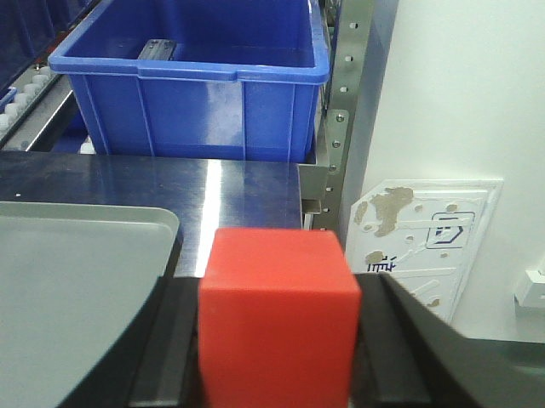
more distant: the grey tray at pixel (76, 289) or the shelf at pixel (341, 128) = shelf
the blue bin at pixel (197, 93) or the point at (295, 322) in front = point at (295, 322)
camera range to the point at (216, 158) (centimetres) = 62.4
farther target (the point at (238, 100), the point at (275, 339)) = point at (238, 100)
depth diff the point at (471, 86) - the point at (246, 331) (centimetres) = 69.5
